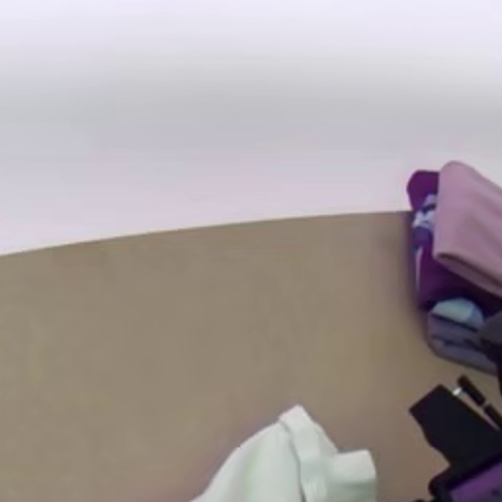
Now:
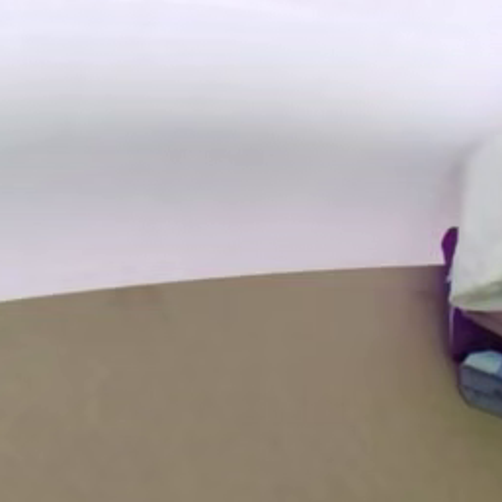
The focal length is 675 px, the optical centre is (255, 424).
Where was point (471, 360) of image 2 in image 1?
[439, 308]
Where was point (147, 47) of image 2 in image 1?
out of view
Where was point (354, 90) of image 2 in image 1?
[307, 32]
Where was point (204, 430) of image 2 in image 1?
[158, 392]
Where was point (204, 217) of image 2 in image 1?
[154, 170]
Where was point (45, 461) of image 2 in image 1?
out of view
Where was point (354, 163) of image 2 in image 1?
[312, 108]
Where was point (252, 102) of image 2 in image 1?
[199, 47]
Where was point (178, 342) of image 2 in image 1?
[130, 301]
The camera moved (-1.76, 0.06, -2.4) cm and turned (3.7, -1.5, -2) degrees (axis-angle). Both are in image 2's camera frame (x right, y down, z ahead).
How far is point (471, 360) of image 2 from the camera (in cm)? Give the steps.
In image 1: (439, 308)
Lens distortion: too large to triangulate
Depth by eye ≈ 61.4 cm
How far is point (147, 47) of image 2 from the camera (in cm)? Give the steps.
In image 1: out of view, so can't triangulate
Depth by eye ≈ 38.1 cm
